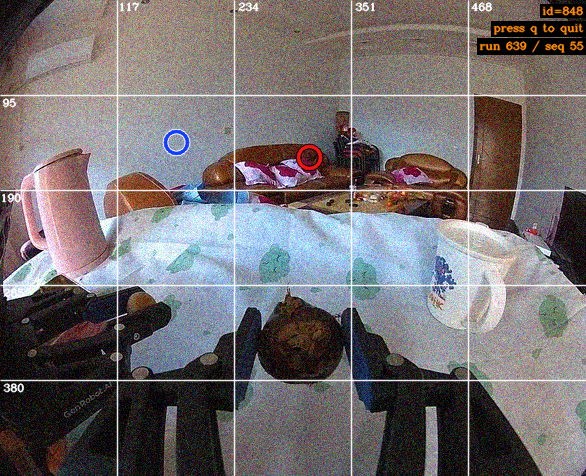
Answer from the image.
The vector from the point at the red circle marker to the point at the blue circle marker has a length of 1.91 metres.
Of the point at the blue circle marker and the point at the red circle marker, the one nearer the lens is the point at the blue circle marker.
